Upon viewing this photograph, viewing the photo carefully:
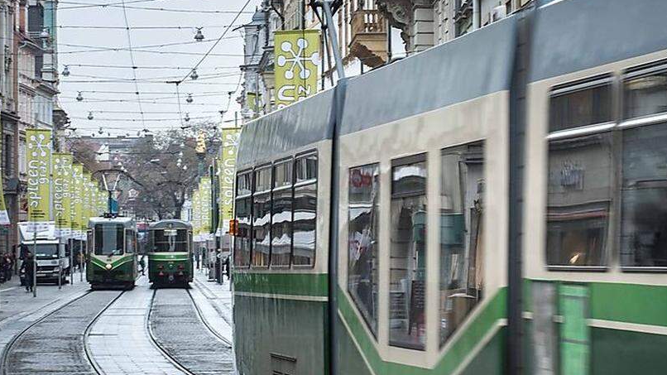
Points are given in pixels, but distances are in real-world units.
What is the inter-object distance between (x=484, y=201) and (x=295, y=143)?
18.6ft

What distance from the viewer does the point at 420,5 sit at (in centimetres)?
4591

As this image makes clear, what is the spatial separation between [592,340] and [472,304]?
5.93 feet

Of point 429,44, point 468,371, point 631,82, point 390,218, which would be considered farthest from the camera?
point 429,44

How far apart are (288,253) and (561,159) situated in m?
6.78

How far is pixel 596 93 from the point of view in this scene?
28.0ft

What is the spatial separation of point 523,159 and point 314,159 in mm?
5283

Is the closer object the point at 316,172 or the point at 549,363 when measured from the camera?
the point at 549,363

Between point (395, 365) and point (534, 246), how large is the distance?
110 inches

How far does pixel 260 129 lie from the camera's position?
17500 mm

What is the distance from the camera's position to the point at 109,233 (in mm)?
73219

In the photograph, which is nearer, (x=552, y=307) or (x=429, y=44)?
(x=552, y=307)

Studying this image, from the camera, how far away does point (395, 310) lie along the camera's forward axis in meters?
11.9

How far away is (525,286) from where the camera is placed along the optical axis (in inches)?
367

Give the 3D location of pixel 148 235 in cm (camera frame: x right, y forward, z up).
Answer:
(-819, 7638, -213)

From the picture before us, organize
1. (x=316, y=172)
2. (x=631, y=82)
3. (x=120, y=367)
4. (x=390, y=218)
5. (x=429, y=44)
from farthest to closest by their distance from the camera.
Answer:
(x=429, y=44), (x=120, y=367), (x=316, y=172), (x=390, y=218), (x=631, y=82)

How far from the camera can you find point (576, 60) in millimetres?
8817

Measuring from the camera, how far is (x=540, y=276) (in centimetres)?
908

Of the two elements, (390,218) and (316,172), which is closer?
(390,218)

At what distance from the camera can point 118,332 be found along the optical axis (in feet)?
122

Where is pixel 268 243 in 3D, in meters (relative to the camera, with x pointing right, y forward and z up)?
(-0.62, 16.47, -0.54)

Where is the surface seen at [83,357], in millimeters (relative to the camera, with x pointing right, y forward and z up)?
(-4151, 28715, -2823)

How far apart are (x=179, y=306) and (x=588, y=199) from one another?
44860 millimetres
